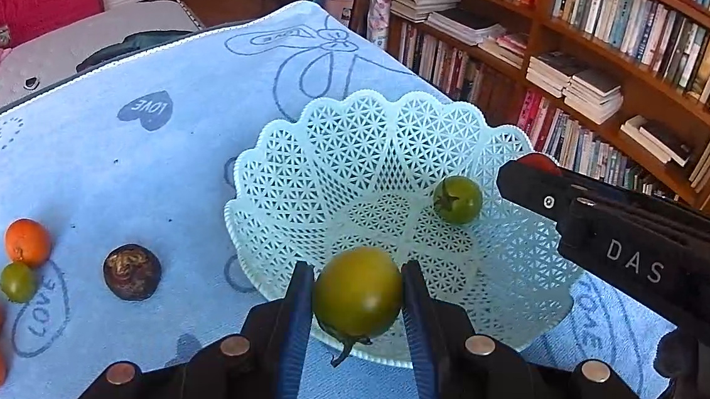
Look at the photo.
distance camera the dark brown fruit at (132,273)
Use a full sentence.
From where the picture was taken, the dark brown fruit at (132,273) is about 210 mm away.
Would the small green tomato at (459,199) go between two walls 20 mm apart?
No.
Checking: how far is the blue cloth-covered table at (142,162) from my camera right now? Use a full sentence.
The camera is separated from the blue cloth-covered table at (142,162) by 304 mm.
